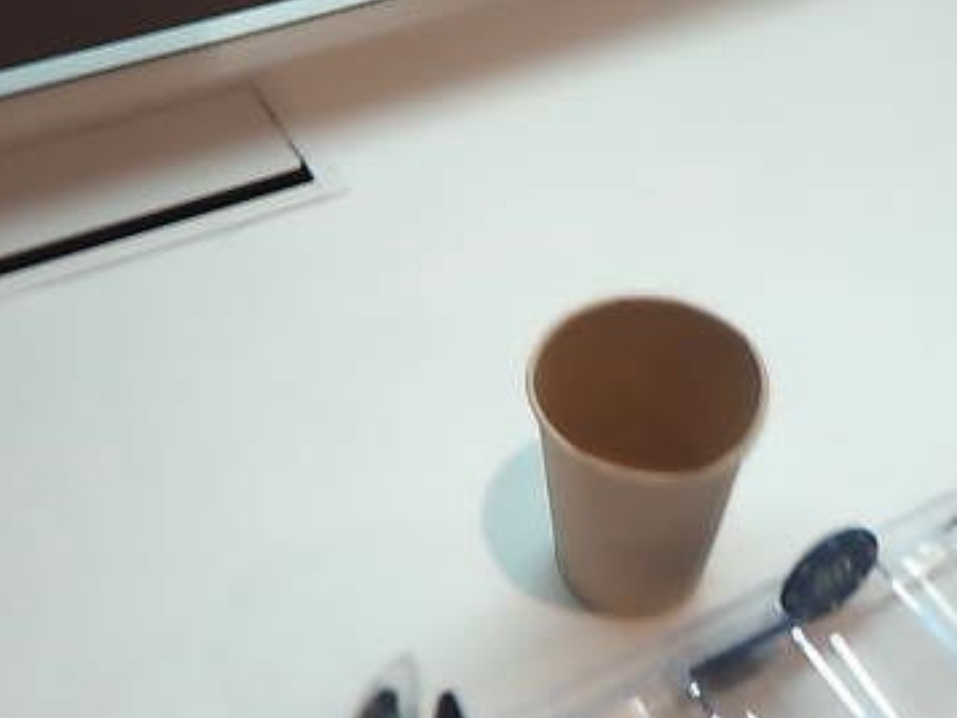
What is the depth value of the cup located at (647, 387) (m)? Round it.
0.41 meters
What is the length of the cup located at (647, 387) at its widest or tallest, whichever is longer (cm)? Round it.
10 centimeters
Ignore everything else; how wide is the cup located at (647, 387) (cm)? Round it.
6 centimeters
